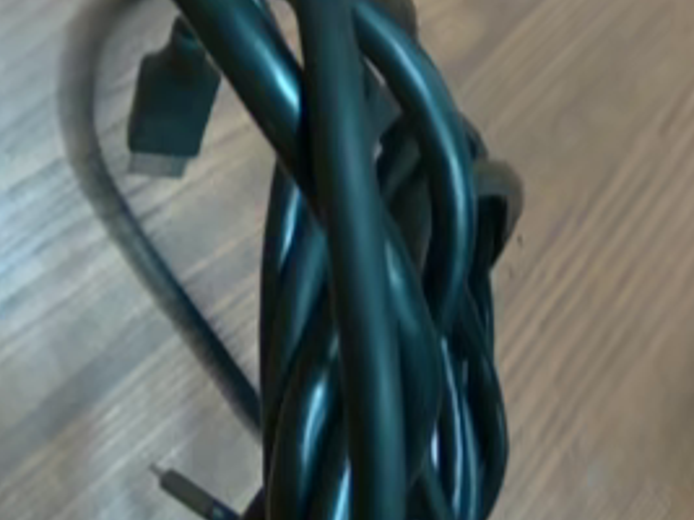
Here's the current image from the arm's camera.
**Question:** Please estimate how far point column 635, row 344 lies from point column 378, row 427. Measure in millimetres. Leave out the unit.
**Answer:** 355

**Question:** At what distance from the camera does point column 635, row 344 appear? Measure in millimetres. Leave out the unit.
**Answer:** 408

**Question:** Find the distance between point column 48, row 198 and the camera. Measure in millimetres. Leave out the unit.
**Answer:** 296

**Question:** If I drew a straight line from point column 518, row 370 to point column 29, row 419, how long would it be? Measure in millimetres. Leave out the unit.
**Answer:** 205

